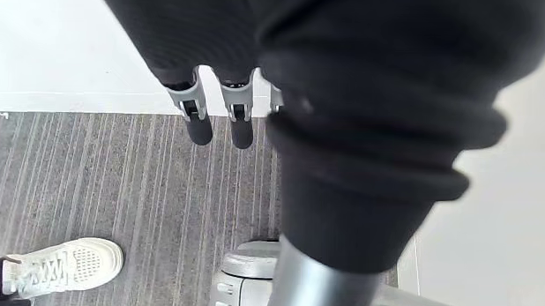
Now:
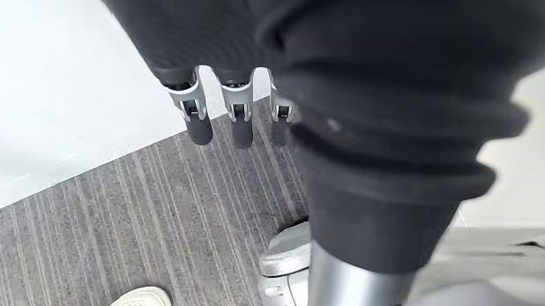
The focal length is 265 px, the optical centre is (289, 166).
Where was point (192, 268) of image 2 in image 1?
[156, 242]
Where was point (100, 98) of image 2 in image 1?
hidden
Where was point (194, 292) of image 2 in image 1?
[148, 264]
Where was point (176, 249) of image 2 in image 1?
[150, 217]
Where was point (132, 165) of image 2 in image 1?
[147, 125]
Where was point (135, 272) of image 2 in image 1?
[103, 222]
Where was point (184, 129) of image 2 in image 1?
hidden
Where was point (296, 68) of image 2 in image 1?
on the gripper
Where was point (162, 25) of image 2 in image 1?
on the gripper
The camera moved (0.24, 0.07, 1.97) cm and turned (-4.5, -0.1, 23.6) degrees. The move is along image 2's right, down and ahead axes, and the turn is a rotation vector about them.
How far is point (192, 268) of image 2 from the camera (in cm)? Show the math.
In image 1: (156, 242)
Lens distortion: small
Corrected for the turn = (156, 242) rotated by (4.5, 0.1, -23.6) degrees = (196, 266)
Shift in x = 196 - 192 = 4 px, too small to triangulate
Estimated depth: about 59.3 cm
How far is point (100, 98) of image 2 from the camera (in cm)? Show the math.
In image 1: hidden, so can't triangulate
Estimated depth: about 41.3 cm
